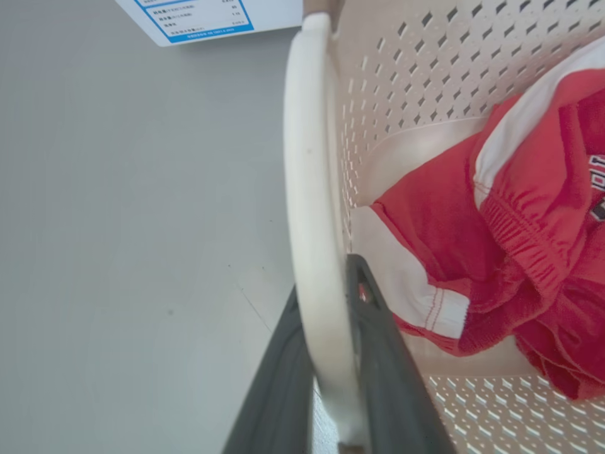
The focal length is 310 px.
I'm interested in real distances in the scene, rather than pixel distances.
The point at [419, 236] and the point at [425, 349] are 78mm apart.
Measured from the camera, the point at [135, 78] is 290mm away.
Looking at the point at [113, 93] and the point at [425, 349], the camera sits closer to the point at [425, 349].
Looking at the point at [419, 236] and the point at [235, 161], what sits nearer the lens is the point at [419, 236].
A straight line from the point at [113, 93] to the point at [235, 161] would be 133mm long.
